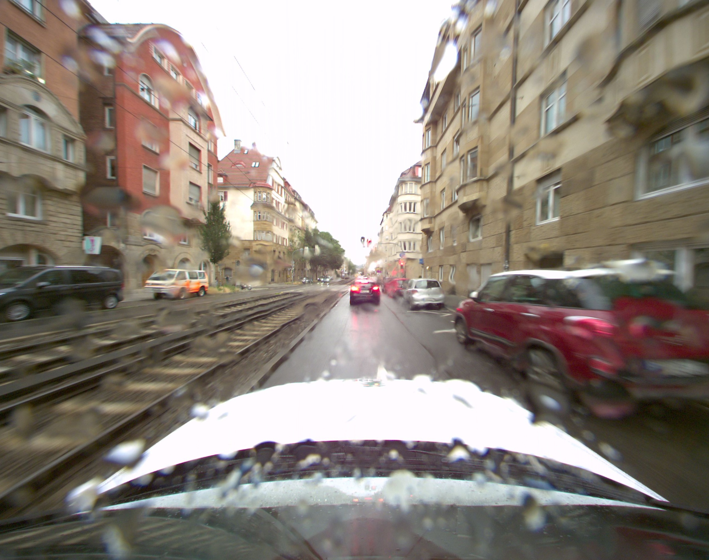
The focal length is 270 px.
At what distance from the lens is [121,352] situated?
4955mm

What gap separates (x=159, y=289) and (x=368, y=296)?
41.2 ft

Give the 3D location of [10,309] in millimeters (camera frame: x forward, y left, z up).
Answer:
(8655, 11396, -1007)

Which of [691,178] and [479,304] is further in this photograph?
[691,178]

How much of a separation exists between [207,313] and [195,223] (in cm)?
1795

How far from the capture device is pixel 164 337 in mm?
6327

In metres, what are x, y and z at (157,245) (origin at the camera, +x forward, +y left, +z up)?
(21.02, 16.01, 2.53)

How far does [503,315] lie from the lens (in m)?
4.13

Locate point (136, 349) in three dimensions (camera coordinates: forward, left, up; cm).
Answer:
(524, 441, -139)

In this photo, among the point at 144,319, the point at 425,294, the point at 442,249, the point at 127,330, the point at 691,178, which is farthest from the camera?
the point at 442,249

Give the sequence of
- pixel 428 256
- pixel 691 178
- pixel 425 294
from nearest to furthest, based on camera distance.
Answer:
pixel 691 178
pixel 425 294
pixel 428 256

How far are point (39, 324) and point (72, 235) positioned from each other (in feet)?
34.0

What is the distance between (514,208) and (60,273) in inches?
741

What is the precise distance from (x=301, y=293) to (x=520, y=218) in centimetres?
1755

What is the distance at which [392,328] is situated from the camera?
25.2 feet

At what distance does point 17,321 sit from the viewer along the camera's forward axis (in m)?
8.64

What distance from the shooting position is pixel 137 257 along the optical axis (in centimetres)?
1914

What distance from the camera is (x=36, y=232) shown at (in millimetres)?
13187

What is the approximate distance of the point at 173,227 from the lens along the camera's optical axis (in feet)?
74.6

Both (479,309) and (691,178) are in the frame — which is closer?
(479,309)

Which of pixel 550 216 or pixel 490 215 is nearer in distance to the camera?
pixel 550 216

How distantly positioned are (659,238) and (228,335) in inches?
424

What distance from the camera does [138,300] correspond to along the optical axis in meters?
15.7
